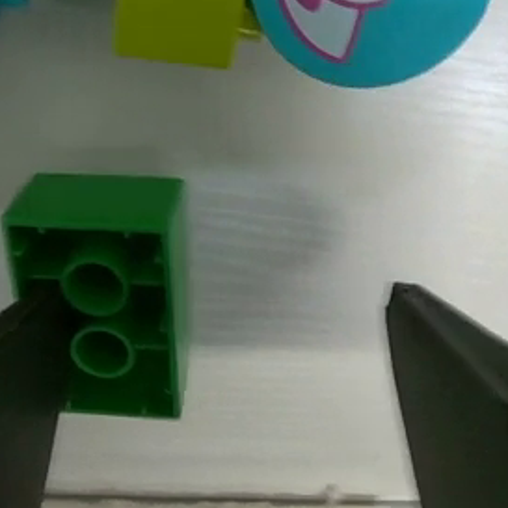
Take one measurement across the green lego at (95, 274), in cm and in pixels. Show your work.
Actual size ≈ 4.9 cm
Endpoints: (95, 175), (95, 412)
Size in pixels = 412 − 175 = 237 px
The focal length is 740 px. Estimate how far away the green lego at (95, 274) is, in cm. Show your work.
Distance from the camera = focal length × actual size / size in pixels = 740 × 4.9 / 237 = 15.3 cm
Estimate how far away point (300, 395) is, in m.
0.203
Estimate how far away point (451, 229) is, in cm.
17.6
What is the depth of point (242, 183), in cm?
16.5
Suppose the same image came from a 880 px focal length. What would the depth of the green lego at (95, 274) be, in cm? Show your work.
Distance from the camera = focal length × actual size / size in pixels = 880 × 4.9 / 237 = 18.2 cm
